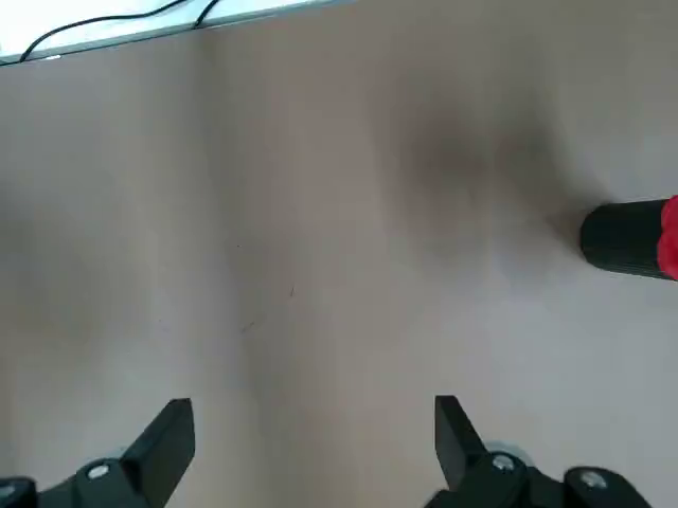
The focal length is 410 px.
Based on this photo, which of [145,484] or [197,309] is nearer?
[145,484]

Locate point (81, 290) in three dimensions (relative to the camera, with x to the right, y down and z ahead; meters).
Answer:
(-0.368, 0.049, 0.577)

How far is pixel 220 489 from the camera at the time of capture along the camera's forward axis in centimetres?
59.5

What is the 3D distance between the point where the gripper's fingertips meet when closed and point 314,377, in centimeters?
44.9

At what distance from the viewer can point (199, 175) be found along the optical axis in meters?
0.569

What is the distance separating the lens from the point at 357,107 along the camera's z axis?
565mm

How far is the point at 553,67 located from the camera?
1.846 feet

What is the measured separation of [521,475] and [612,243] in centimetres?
49.9

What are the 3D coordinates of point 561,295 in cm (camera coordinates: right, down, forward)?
(31.6, 5.7, 58.2)

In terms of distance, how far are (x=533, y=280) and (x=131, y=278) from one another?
56.9 centimetres

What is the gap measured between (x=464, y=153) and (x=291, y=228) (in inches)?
10.30

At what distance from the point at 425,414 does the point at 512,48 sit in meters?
0.530

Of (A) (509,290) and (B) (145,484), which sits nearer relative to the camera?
(B) (145,484)

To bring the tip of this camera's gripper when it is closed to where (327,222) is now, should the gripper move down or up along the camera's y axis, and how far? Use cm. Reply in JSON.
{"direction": "up", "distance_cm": 10.1}

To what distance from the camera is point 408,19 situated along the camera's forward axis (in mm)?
558

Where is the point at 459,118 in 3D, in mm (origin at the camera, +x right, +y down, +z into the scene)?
(165, -191, 566)

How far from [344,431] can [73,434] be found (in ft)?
1.287

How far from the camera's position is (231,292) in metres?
0.579

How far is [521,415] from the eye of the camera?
0.592m

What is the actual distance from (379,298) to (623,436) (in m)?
0.412

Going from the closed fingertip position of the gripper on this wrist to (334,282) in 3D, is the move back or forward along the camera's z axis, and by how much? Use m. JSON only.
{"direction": "forward", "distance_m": 0.423}

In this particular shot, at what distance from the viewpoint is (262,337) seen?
583 millimetres

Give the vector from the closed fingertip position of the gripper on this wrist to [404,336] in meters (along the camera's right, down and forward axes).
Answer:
(0.099, 0.060, 0.429)

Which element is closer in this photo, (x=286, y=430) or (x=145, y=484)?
(x=145, y=484)

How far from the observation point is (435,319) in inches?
22.96
